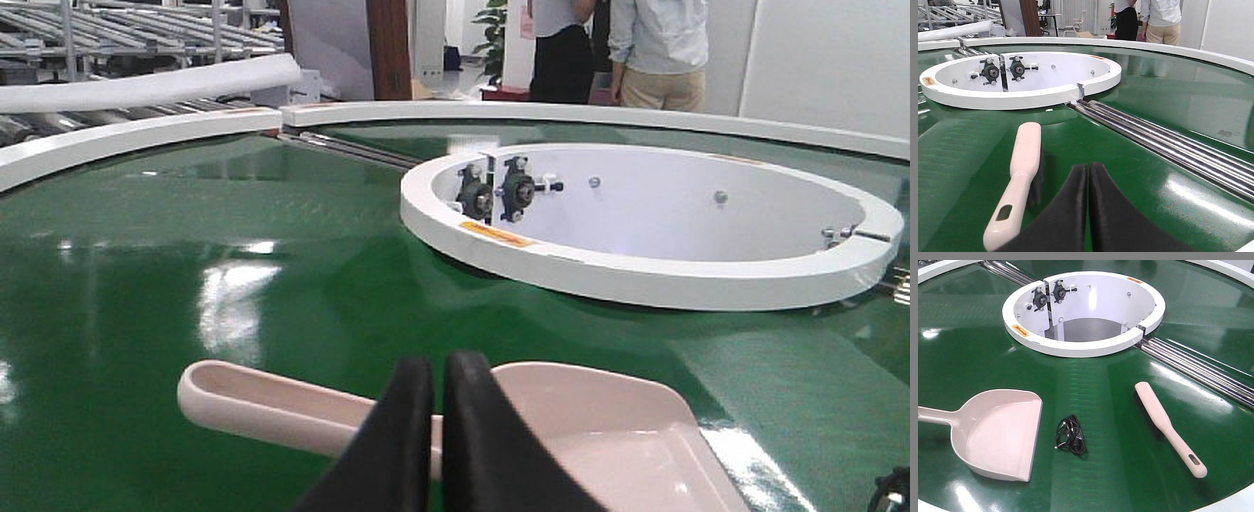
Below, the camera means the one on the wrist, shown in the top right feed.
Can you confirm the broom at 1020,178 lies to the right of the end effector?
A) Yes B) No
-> B) No
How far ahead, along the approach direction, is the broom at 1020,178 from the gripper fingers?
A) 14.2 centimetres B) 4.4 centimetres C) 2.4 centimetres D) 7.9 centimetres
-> A) 14.2 centimetres
